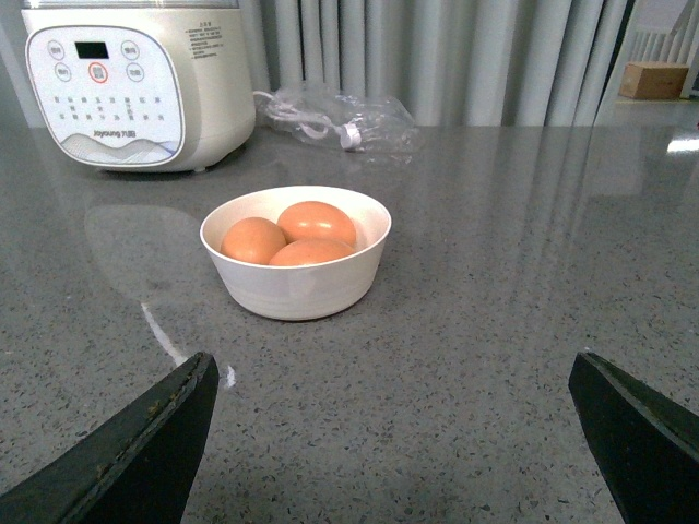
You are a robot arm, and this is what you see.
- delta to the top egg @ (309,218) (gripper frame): left: 1.4 inches, down: 1.9 inches and forward: 7.7 inches
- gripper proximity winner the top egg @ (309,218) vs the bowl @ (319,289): the bowl
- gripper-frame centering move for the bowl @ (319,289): left: 1.0 inches and down: 2.4 inches
